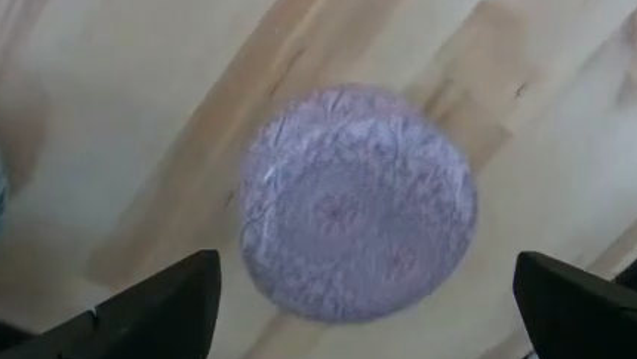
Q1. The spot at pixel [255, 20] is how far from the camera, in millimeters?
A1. 145 millimeters

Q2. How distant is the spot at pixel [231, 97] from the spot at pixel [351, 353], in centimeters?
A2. 15 centimeters

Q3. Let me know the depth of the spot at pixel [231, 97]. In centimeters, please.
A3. 16 centimeters

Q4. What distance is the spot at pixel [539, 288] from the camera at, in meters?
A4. 0.10 meters

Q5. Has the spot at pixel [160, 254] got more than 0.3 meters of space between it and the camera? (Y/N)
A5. N

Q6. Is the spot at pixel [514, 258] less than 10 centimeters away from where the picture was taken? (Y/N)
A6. N

